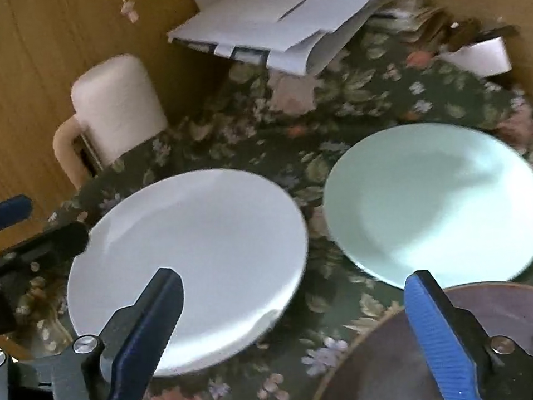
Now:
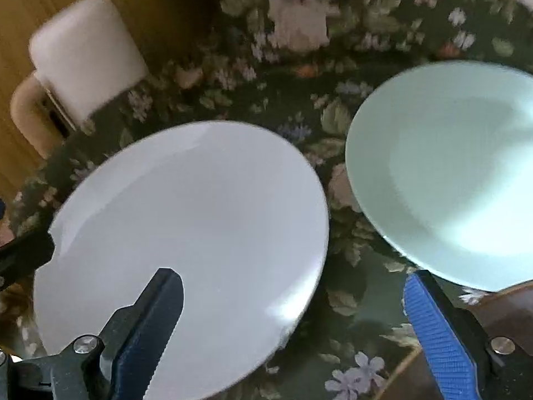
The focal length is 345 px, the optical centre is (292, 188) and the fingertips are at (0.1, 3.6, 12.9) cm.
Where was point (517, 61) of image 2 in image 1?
[467, 121]
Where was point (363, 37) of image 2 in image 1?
[342, 105]
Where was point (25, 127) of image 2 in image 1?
[64, 161]
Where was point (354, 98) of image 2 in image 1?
[334, 154]
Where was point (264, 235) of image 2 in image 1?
[258, 255]
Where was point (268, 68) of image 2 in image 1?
[266, 127]
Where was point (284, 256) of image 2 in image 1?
[270, 268]
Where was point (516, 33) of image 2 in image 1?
[465, 98]
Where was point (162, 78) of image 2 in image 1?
[179, 131]
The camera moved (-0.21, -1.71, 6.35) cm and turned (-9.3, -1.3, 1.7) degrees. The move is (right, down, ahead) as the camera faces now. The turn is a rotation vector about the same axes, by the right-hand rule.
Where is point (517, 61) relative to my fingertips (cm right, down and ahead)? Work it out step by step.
Same point in image 1: (467, 121)
Lens distortion: too large to triangulate
Depth: about 20.7 cm
Right of the camera: about 17.0 cm
Down from the camera: about -9.6 cm
From the fingertips = (right, down, depth) - fingertips = (17.0, -9.6, 20.7) - (0.1, 3.6, 12.9) = (16.9, -13.2, 7.8) cm
Would closing now pinch that exact spot? no
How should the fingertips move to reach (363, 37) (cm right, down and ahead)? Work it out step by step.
Same point in image 1: (342, 105)
Lens distortion: too large to triangulate
Depth: about 24.0 cm
Right of the camera: about 5.4 cm
Down from the camera: about -11.5 cm
From the fingertips = (right, down, depth) - fingertips = (5.4, -11.5, 24.0) - (0.1, 3.6, 12.9) = (5.3, -15.1, 11.1) cm
Would closing now pinch that exact spot? no
